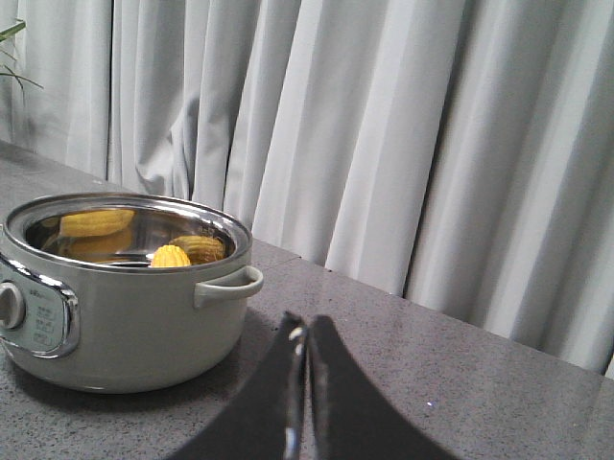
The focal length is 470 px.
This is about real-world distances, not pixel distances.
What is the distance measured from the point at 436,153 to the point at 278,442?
73.6 cm

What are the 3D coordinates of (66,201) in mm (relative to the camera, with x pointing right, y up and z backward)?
(-277, 21, -538)

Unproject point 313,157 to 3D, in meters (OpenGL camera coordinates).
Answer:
(0.005, 0.112, -0.843)

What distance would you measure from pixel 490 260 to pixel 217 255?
0.44m

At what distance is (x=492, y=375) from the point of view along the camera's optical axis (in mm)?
600

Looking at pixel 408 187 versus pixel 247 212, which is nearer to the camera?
pixel 408 187

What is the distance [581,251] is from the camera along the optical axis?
0.68 metres

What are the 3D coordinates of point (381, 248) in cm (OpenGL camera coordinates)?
(11.9, -4.8, -79.2)

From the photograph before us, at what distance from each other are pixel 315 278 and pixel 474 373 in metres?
0.30

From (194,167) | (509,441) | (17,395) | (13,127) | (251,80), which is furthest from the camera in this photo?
(13,127)

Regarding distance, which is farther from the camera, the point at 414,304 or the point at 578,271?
the point at 414,304

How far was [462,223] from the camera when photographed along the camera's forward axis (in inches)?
28.73

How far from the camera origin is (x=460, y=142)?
2.337 feet

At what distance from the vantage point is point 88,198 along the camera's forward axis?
1.837 feet

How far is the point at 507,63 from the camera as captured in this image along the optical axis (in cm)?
66.5

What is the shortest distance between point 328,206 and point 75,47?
2.568 ft

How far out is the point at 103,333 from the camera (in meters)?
0.40

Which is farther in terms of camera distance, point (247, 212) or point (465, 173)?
point (247, 212)

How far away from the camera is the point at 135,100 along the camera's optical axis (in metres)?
1.05

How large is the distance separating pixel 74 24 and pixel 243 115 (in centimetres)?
54.5

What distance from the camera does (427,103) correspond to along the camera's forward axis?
0.72m

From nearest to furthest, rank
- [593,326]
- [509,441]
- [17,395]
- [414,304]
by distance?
[17,395] → [509,441] → [593,326] → [414,304]
